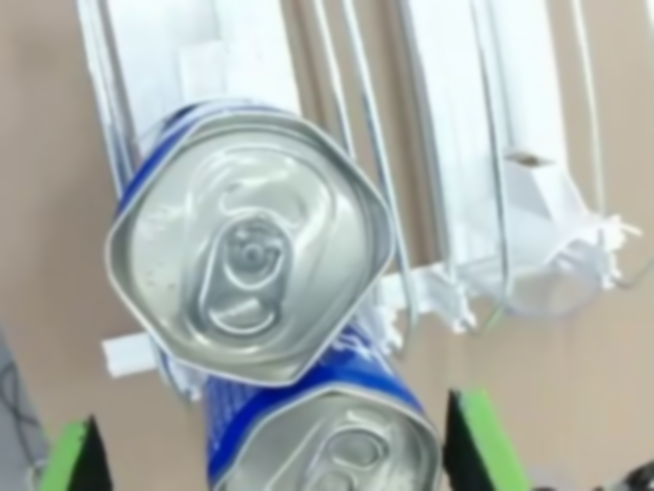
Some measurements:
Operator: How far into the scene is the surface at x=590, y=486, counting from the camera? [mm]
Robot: 339 mm
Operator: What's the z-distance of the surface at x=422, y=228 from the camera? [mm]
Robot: 269 mm
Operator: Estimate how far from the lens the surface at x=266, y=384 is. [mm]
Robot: 118 mm
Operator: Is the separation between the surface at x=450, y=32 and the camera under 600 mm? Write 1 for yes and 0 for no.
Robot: 1
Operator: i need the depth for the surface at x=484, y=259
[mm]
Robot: 274 mm
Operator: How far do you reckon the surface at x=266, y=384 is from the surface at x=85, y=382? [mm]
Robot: 171 mm
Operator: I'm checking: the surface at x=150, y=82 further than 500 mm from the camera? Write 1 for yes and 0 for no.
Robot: 0
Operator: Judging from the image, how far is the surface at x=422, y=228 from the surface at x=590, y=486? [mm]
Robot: 206 mm
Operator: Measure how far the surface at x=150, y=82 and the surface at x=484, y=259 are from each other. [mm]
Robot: 161 mm
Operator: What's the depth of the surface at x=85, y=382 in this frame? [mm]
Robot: 257 mm
